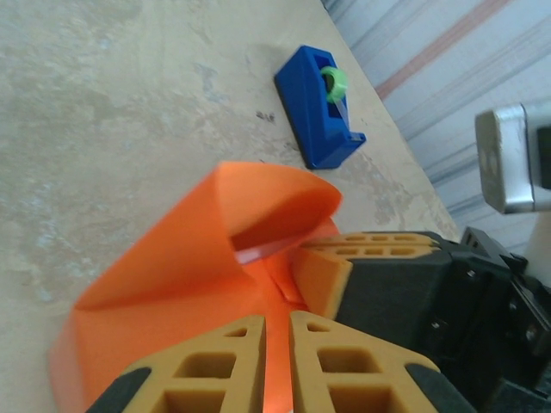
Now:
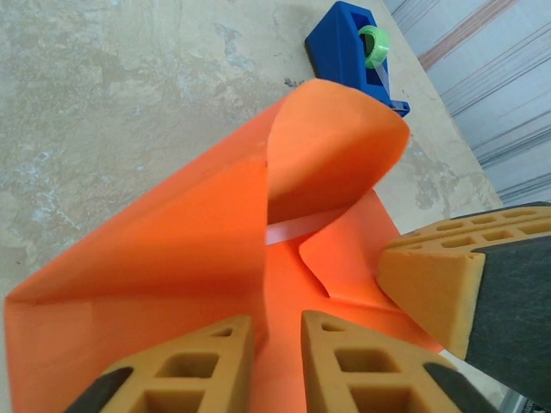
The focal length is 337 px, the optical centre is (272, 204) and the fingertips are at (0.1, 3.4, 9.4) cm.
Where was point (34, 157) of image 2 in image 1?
[37, 189]
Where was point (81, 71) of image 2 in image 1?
[76, 110]
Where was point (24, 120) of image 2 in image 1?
[26, 156]
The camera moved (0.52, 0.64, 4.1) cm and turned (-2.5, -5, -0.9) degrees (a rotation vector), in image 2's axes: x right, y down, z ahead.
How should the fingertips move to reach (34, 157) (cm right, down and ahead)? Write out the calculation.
Match in image 1: (37, 189)
Lens distortion: small
With the camera's turn undone = (37, 189) rotated by (2.5, 5, 0.9) degrees = (78, 172)
Shift in x = 78 - 34 = 44 px
Pixels from centre = 78 - 272 = -194 px
Depth = (focal length * move right - pixels from centre * move ahead) / shift = (337 * 0.52 - (-194) * 4.1) / 44 = (175.24 - (-795.4)) / 44 = 970.64 / 44 = 22.1 cm
Right of the camera ~ -15.8 cm
Down from the camera ~ -3.1 cm
From the fingertips = (right, down, depth) - fingertips = (-15.8, -3.1, 22.1) - (0.1, 3.4, 9.4) = (-15.9, -6.5, 12.7) cm
Would the fingertips close on that exact spot? no
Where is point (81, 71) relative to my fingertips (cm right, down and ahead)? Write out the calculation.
Match in image 1: (76, 110)
Lens distortion: small
With the camera's turn undone = (76, 110) rotated by (2.5, 5, 0.9) degrees = (113, 96)
Shift in x = 113 - 81 = 32 px
Pixels from centre = 113 - 272 = -159 px
Depth = (focal length * move right - pixels from centre * move ahead) / shift = (337 * 0.52 - (-159) * 4.1) / 32 = (175.24 - (-651.9)) / 32 = 827.14 / 32 = 25.8 cm
Right of the camera ~ -14.8 cm
Down from the camera ~ -10.3 cm
From the fingertips = (right, down, depth) - fingertips = (-14.8, -10.3, 25.8) - (0.1, 3.4, 9.4) = (-14.9, -13.7, 16.4) cm
Would the fingertips close on that exact spot? no
